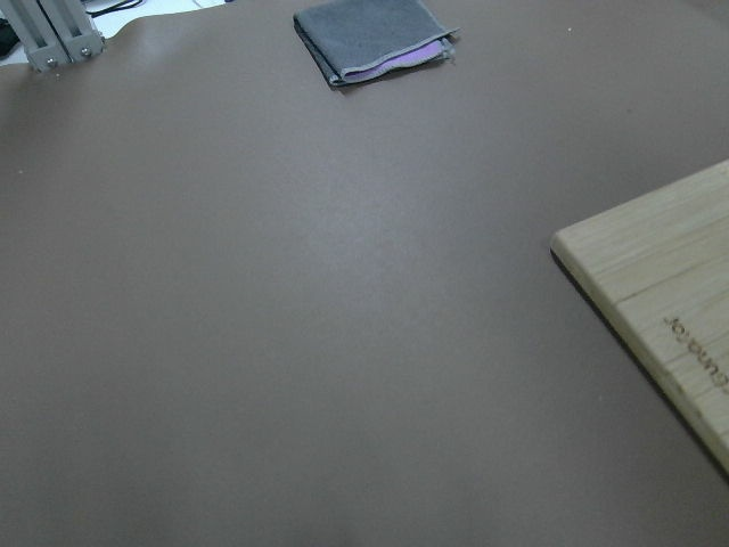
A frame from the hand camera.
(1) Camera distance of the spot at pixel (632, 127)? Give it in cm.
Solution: 43.6
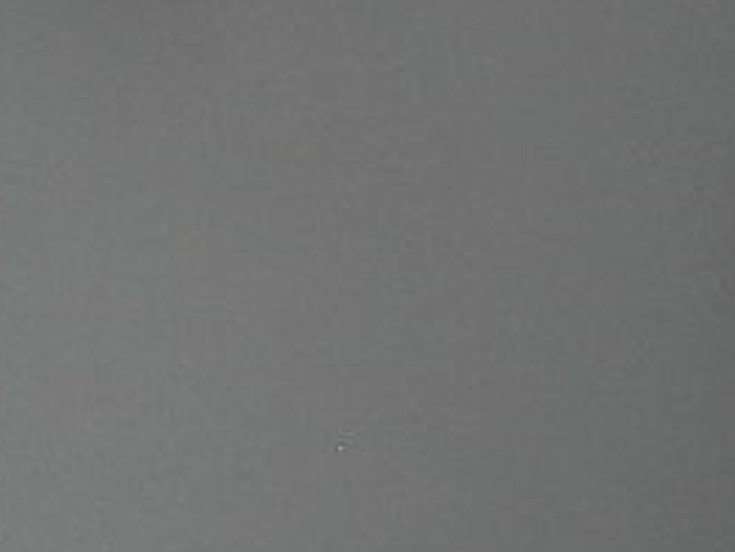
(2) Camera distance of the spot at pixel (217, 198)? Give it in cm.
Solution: 33.7
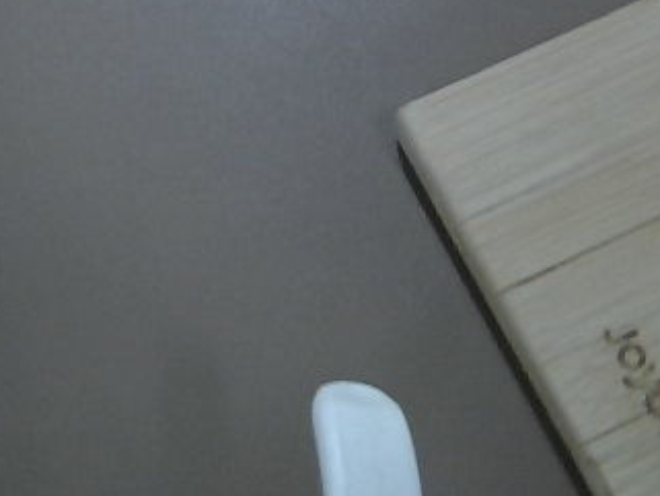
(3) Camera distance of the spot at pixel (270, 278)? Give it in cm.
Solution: 28.6
